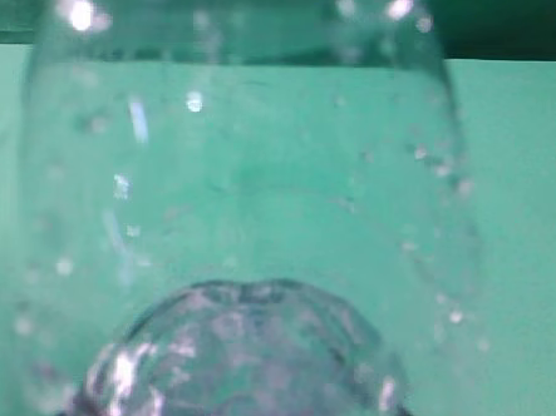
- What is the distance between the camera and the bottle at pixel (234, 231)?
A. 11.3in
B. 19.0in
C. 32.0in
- A. 11.3in
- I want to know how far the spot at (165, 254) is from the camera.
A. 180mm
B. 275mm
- B. 275mm
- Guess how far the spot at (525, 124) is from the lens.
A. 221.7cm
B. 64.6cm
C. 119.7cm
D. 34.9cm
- D. 34.9cm
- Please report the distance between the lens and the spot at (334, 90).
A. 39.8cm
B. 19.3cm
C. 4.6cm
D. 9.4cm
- A. 39.8cm
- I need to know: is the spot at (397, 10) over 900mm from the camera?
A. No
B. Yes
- A. No
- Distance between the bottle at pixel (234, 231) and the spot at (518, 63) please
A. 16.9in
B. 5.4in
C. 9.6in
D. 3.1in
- C. 9.6in
